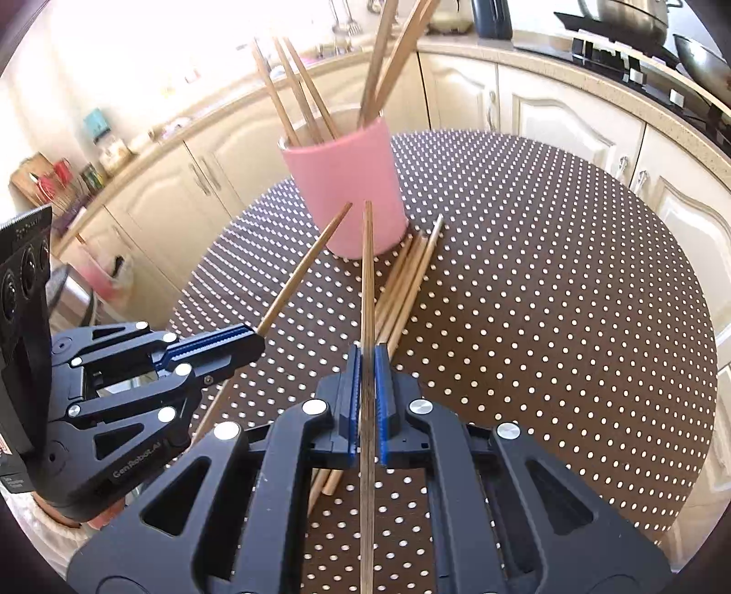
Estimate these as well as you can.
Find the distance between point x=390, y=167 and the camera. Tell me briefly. Maybe 7.8 inches.
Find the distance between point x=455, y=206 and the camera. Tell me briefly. Maybe 10.0 inches.
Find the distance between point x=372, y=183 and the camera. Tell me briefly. Maybe 7.6 inches.
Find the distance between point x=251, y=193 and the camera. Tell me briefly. Maybe 36.5 inches.
